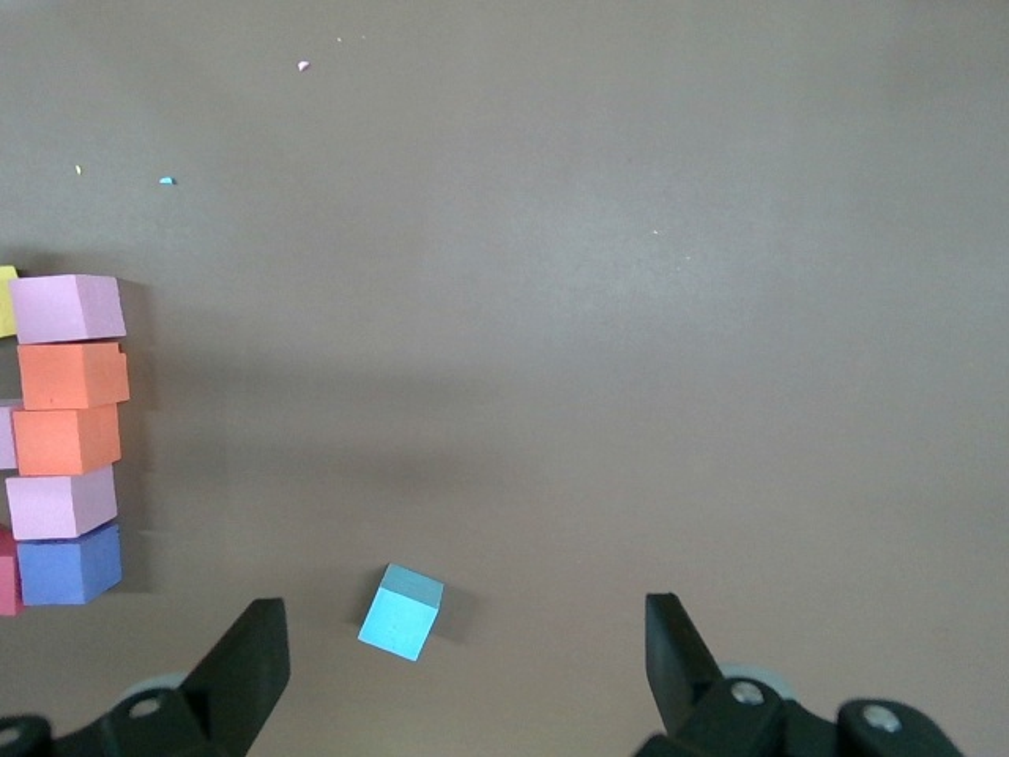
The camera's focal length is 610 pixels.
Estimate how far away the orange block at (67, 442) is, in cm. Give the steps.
Real size ≈ 5.9 cm
Opposite edges: (65, 410), (69, 473)
Size in the image = √((69 - 65)² + (473 - 410)²) = 63 px
Depth = focal length × real size / size in the image = 610 × 5.9 / 63 = 57.1 cm
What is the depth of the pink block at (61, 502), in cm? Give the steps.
Real size ≈ 6.0 cm
Opposite edges: (59, 476), (66, 539)
Size in the image = √((66 - 59)² + (539 - 476)²) = 63 px
Depth = focal length × real size / size in the image = 610 × 6.0 / 63 = 58.1 cm
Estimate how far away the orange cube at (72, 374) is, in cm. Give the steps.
Real size ≈ 5.8 cm
Opposite edges: (72, 344), (74, 407)
Size in the image = √((74 - 72)² + (407 - 344)²) = 63 px
Depth = focal length × real size / size in the image = 610 × 5.8 / 63 = 56.2 cm
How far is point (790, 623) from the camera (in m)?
0.646
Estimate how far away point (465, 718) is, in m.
0.657
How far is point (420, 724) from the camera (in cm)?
65.8
